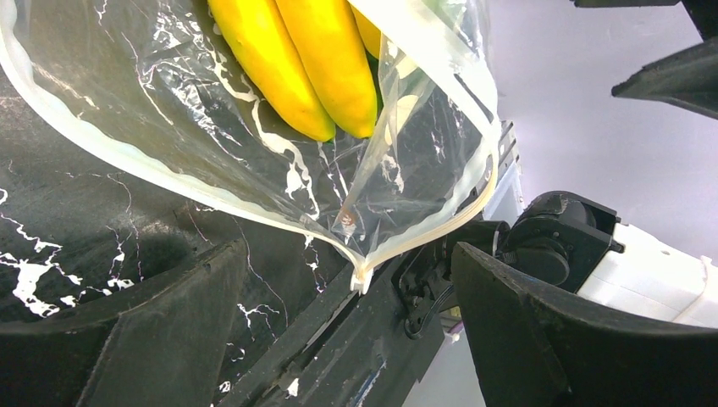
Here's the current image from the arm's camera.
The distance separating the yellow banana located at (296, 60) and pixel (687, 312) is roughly 0.324 metres.
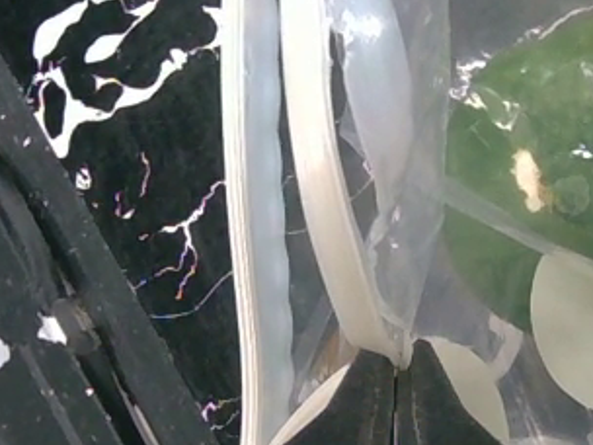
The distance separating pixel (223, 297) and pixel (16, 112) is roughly 0.096 metres.
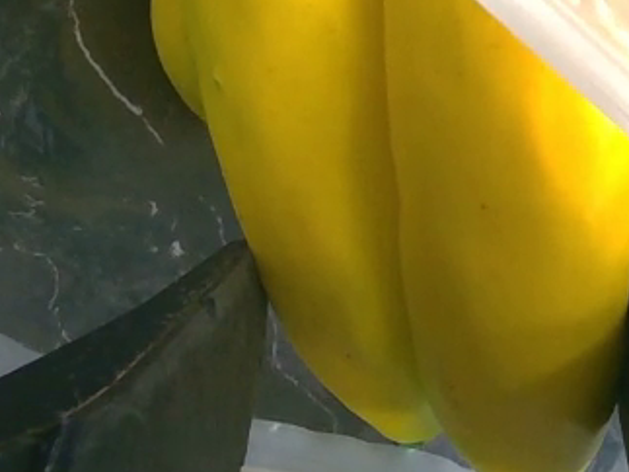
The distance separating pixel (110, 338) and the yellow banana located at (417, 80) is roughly 0.048 metres.
